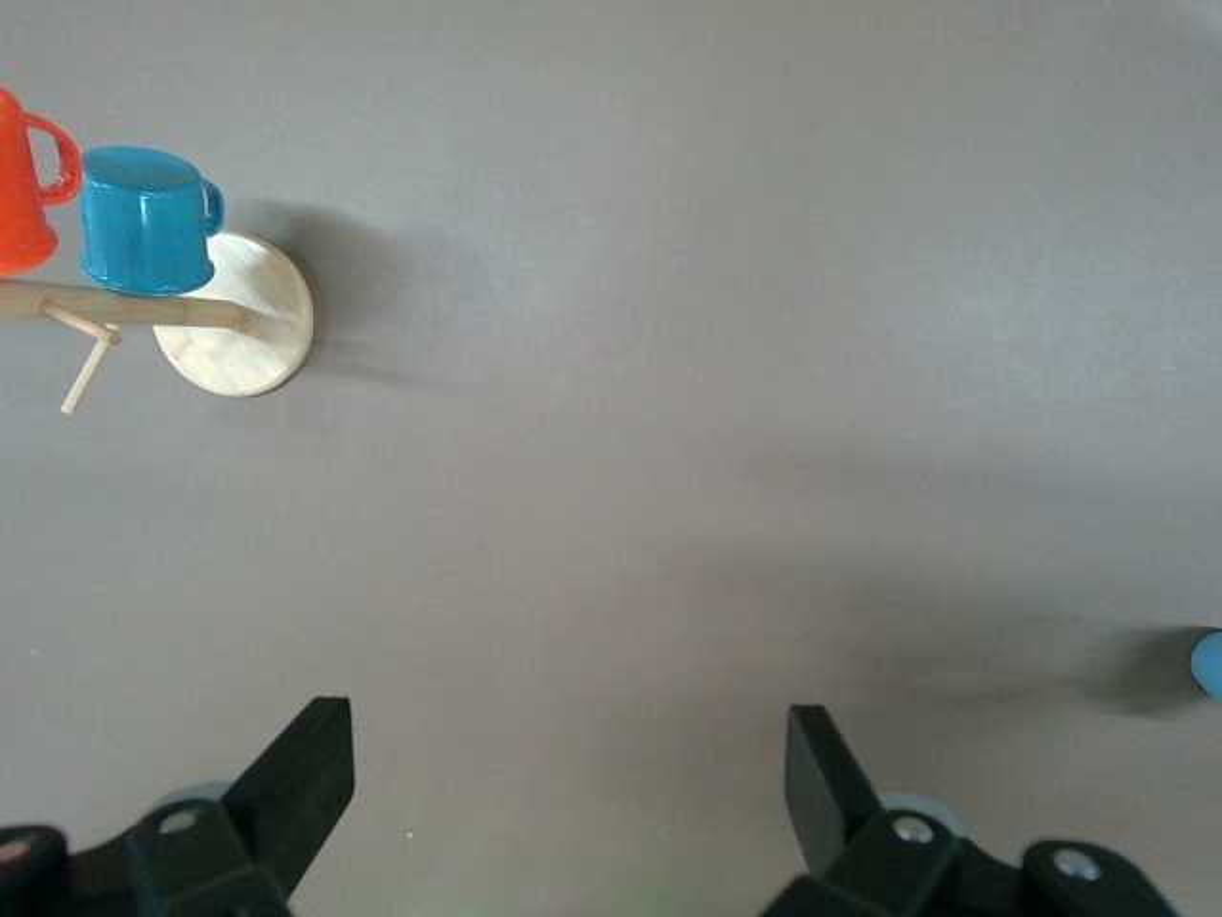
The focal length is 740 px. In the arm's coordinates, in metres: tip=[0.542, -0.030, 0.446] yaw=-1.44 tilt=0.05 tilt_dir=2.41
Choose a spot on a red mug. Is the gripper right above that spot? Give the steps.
Red mug: at (29, 180)
Where the gripper would land: (624, 477)
Error right in the picture ≈ -0.267 m
Error up in the picture ≈ 0.179 m
Picture right, in the arm's axes = (cos(yaw), sin(yaw)) = (cos(-1.44), sin(-1.44)) = (0.130, -0.991)
Picture up, in the arm's axes = (-sin(yaw), cos(yaw)) = (0.991, 0.130)
Move = error right × picture right + error up × picture up = -0.267 × (0.130, -0.991) + 0.179 × (0.991, 0.130) = (0.143, 0.288) m
Goal = tip + move = (0.542, -0.030) + (0.143, 0.288) = (0.685, 0.258) m
Length of the move = √(0.143² + 0.288²) = 0.322 m
Lined up (within 0.02 m)? 0.322 ≥ 0.02, so no
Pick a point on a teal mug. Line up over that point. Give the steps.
Teal mug: at (144, 220)
Where the gripper would land: (624, 477)
Error right in the picture ≈ -0.281 m
Error up in the picture ≈ 0.182 m
Picture right, in the arm's axes = (cos(yaw), sin(yaw)) = (cos(-1.44), sin(-1.44)) = (0.130, -0.991)
Picture up, in the arm's axes = (-sin(yaw), cos(yaw)) = (0.991, 0.130)
Move = error right × picture right + error up × picture up = -0.281 × (0.130, -0.991) + 0.182 × (0.991, 0.130) = (0.144, 0.302) m
Goal = tip + move = (0.542, -0.030) + (0.144, 0.302) = (0.686, 0.272) m
Length of the move = √(0.144² + 0.302²) = 0.335 m
Lined up before the move (within 0.02 m)? 0.335 ≥ 0.02, so no
